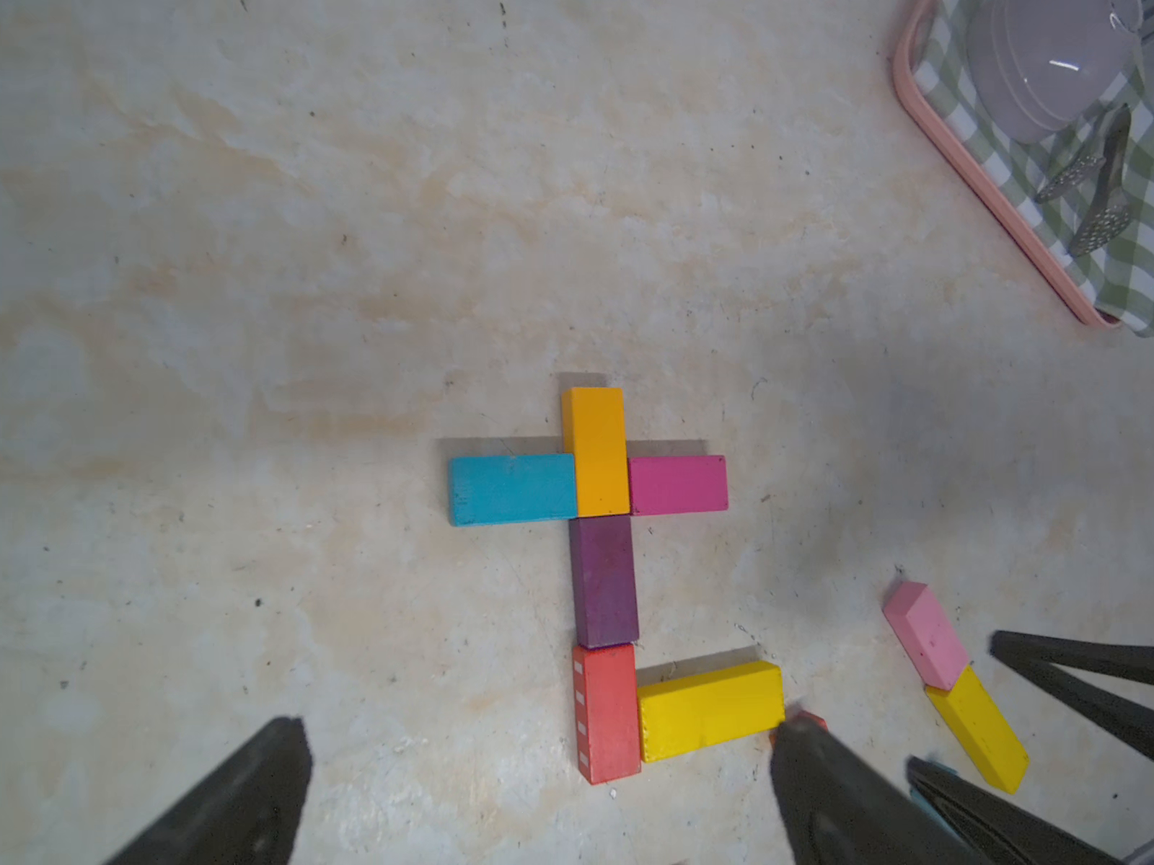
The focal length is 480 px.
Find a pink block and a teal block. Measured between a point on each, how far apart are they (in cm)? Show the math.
Pink block: pixel (916, 614), depth ≈ 30.1 cm
Teal block: pixel (498, 488), depth ≈ 22.1 cm
Gap across the image ≈ 26.7 cm
Depth gap = 30.1 - 22.1 = 8.0 cm
Distance = √(gap across the image² + depth gap²) = √(26.7² + 8.0²) = 27.9 cm
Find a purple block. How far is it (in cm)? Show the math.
Position in the image: (598, 535)
Opposite edges: (573, 584), (634, 579)
Apparent size = √((634 - 573)² + (584 - 579)²) = 61 px
True size ≈ 3.1 cm
Distance from the camera = focal length × true size / apparent size = 480 × 3.1 / 61 = 24.4 cm
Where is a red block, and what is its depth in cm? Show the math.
Position in the image: (604, 668)
Opposite edges: (575, 715), (637, 712)
Apparent size = √((637 - 575)² + (715 - 712)²) = 62 px
True size ≈ 3.1 cm
Distance from the camera = focal length × true size / apparent size = 480 × 3.1 / 62 = 24.0 cm
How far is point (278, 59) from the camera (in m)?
0.219
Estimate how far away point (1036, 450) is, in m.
0.382
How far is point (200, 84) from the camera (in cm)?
20.8
